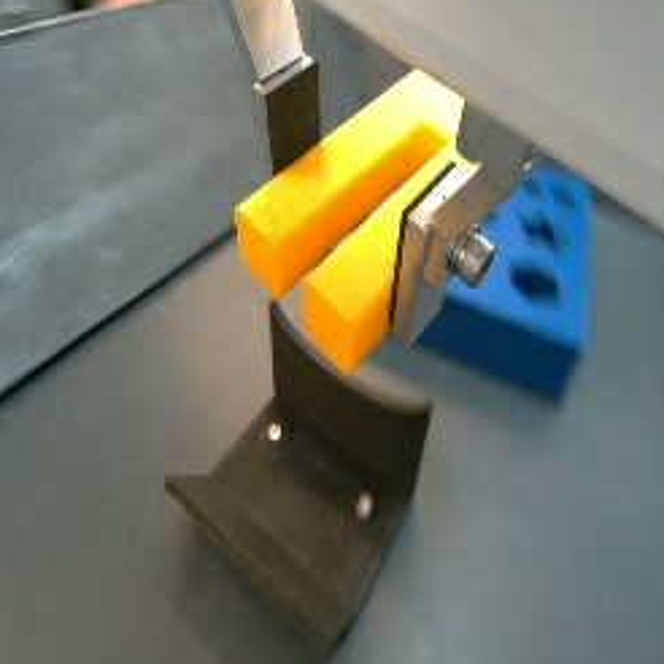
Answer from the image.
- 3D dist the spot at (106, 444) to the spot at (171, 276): 0.16 m
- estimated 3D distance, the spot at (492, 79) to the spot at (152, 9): 0.51 m
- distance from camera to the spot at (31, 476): 0.29 m
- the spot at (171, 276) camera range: 0.42 m
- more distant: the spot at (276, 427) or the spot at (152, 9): the spot at (152, 9)
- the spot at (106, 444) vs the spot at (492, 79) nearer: the spot at (492, 79)
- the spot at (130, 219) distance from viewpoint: 0.40 m
